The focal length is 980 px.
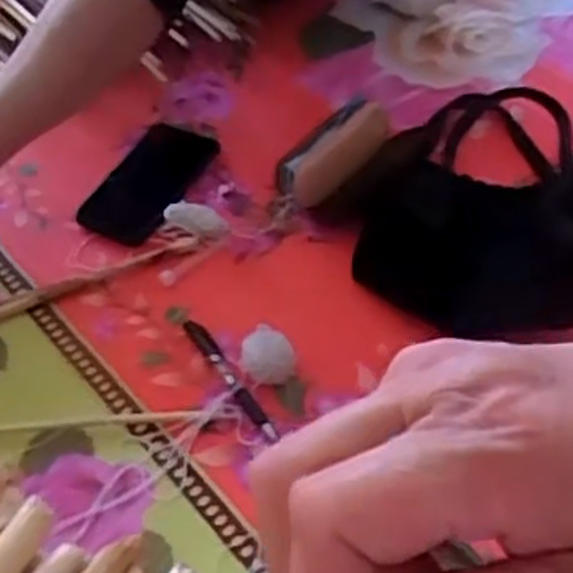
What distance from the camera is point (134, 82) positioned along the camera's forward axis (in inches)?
40.38

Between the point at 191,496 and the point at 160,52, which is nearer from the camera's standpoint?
the point at 191,496

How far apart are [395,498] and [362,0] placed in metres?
1.012

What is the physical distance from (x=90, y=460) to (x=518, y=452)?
2.011 feet

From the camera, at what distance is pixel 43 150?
38.19 inches

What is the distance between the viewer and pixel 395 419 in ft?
0.713

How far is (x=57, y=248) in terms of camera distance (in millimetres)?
906

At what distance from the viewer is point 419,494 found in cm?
20.2

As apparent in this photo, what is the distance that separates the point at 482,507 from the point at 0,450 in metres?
0.628

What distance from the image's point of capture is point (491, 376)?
217 mm

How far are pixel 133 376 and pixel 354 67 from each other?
458mm

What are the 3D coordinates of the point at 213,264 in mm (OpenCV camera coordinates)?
(-67, -21, 903)

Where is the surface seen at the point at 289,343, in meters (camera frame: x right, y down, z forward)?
(0.002, 0.048, 0.847)

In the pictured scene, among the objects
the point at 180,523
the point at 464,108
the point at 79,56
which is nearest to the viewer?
the point at 180,523

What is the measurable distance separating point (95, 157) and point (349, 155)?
265 millimetres

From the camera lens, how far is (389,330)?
871 mm

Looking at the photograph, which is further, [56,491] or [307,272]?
[307,272]

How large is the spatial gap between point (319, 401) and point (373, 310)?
10.8 centimetres

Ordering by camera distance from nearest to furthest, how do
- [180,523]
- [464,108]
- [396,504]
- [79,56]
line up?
[396,504] < [180,523] < [79,56] < [464,108]

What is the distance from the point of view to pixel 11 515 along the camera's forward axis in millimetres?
254

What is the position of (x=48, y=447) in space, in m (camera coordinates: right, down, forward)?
(-0.189, 0.127, 0.778)

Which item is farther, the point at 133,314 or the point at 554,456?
the point at 133,314

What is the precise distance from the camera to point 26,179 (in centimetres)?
96.6
